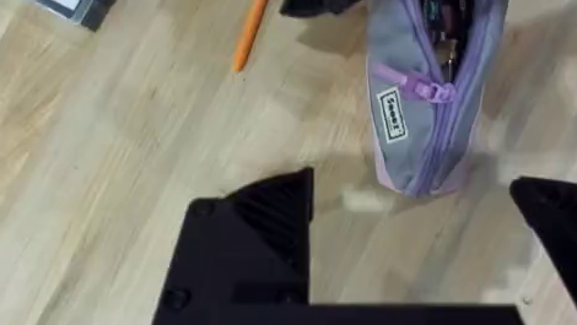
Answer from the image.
### Estimate how far the spot at (409,124) lies from the spot at (166,74) in the physical scene. Use a full sentence.
Between the spot at (166,74) and the spot at (409,124), the distance is 9.2 in.

### Work out how much farther the spot at (85,118) lies from the camera than the spot at (474,87) does. Use a full sentence.
Compared with the spot at (474,87), the spot at (85,118) is farther from the lens by 5.7 in.

### Need depth of the spot at (419,76) from the camera. Use a full sentence.
Relative to the camera, the spot at (419,76) sits at a depth of 11.5 in.

### Estimate the camera's range to the spot at (210,171). Use a full sentence.
The spot at (210,171) has a depth from the camera of 16.0 in.

### What distance separates the spot at (474,87) from the spot at (210,171)? Use a full sentence.
The spot at (474,87) and the spot at (210,171) are 9.2 in apart.

